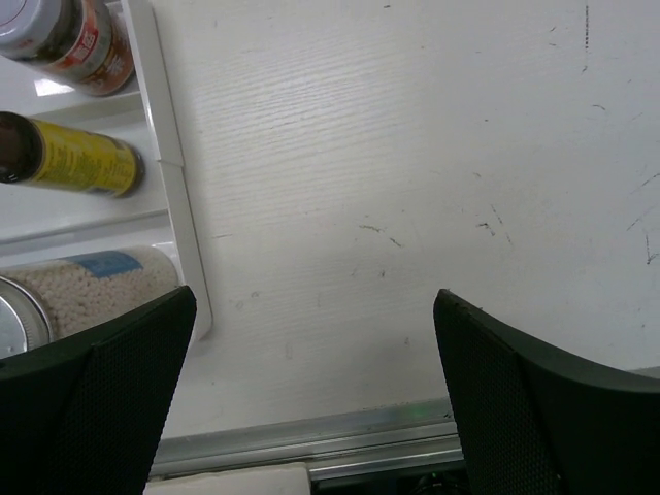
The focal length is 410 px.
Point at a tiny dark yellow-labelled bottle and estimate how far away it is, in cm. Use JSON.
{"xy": [48, 155], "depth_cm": 21.1}
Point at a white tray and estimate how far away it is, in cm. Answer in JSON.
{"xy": [44, 224], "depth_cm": 31.4}
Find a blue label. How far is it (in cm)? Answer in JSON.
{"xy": [106, 263], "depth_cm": 24.2}
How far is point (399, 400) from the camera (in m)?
0.32
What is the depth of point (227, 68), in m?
0.30
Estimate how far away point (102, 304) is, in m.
0.22
